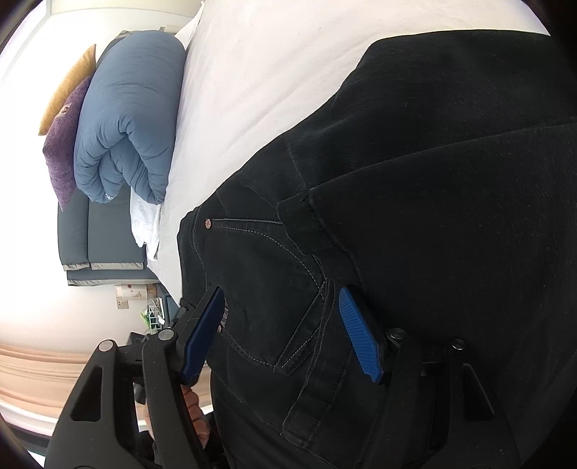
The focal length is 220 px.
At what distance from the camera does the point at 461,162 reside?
0.208 ft

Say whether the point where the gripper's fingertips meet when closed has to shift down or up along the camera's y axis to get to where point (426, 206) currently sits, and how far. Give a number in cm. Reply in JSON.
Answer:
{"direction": "up", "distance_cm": 4.9}

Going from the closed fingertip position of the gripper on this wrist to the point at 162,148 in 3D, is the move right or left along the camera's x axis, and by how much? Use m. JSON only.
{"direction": "left", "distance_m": 0.350}

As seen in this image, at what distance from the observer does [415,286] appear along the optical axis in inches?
3.38

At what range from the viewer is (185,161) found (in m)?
0.43

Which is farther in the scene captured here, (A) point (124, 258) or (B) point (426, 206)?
(A) point (124, 258)

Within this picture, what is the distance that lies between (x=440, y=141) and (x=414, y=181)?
0.03 meters

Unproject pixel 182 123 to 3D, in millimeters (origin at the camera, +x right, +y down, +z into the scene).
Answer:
(-275, -305, 489)

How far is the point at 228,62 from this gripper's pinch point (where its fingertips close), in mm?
351

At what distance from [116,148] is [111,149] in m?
0.02

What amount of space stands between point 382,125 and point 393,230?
5.5 centimetres

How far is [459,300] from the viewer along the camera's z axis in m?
0.07

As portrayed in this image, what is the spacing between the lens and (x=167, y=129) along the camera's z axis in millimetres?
497

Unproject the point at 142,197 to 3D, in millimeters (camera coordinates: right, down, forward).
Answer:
(-532, -149, 692)

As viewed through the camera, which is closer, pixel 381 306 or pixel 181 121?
pixel 381 306

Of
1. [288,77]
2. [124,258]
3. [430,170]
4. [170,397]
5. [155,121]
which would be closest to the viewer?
[170,397]

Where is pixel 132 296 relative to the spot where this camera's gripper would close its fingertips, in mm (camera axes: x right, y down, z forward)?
(-1070, 380, 1107)

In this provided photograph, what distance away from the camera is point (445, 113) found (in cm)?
7.5

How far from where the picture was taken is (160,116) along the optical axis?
46.6cm

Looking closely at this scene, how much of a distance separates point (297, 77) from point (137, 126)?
1.671 ft

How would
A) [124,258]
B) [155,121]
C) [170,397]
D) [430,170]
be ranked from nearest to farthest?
[170,397]
[430,170]
[155,121]
[124,258]

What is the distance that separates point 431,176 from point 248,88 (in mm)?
212

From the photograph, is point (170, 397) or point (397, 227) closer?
point (170, 397)

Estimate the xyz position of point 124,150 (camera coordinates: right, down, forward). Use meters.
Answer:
(-0.510, -0.273, 0.523)

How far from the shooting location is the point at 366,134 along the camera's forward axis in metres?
0.10

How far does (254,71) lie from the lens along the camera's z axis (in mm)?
192

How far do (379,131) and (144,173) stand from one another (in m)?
0.76
